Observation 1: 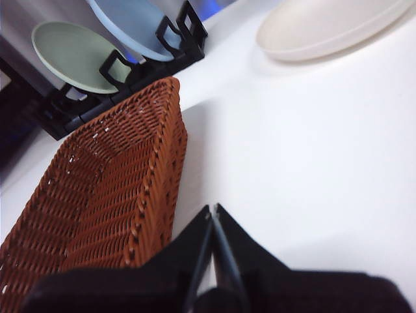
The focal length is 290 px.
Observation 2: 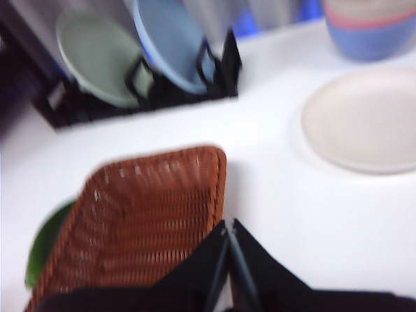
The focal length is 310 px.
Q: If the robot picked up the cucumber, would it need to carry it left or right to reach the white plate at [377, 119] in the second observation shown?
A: Right.
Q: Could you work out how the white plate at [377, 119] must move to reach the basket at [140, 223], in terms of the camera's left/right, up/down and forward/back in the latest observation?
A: 0.324 m left, 0.141 m down, 0.015 m back.
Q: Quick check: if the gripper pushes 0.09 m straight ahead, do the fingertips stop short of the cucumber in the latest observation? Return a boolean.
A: True
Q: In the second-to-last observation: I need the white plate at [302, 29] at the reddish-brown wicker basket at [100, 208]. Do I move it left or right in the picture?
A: Left.
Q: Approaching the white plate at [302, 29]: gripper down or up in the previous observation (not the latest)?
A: Up.
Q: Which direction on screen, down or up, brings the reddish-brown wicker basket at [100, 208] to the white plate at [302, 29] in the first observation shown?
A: Up.
